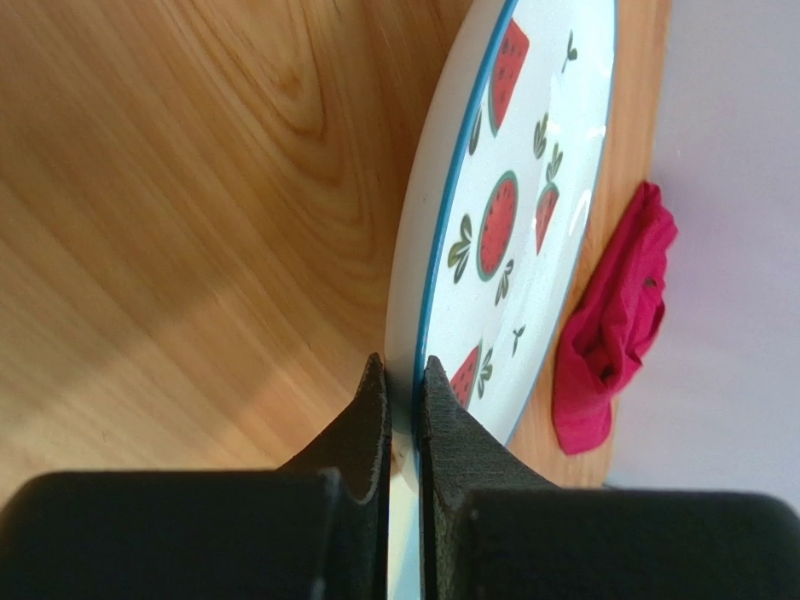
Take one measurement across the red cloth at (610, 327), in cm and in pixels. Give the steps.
Real size ≈ 23.0 cm
Opposite edges: (557, 439), (667, 211)
Size in the image = √((667 − 557)² + (439 − 211)²) = 253 px
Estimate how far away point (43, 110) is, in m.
0.105
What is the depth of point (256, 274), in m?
0.162
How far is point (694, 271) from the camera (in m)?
0.553
